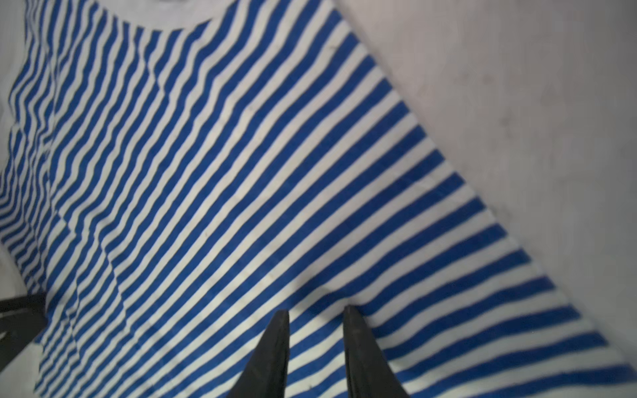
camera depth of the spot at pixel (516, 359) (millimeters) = 76
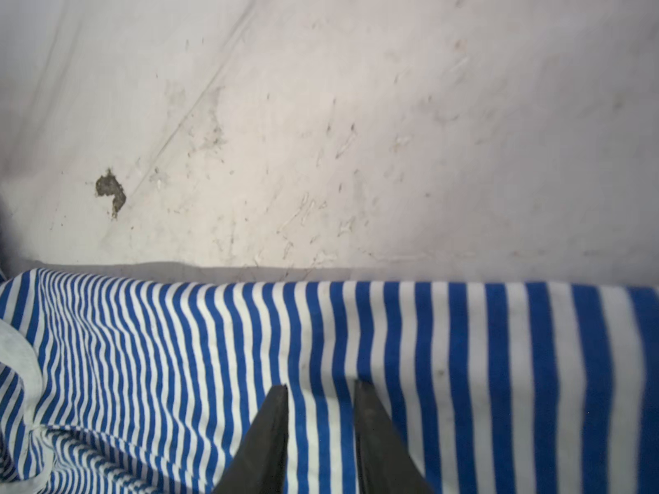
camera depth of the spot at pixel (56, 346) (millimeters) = 188
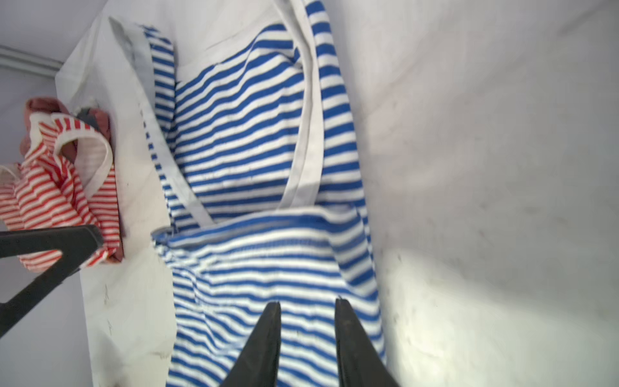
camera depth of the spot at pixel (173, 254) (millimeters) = 171
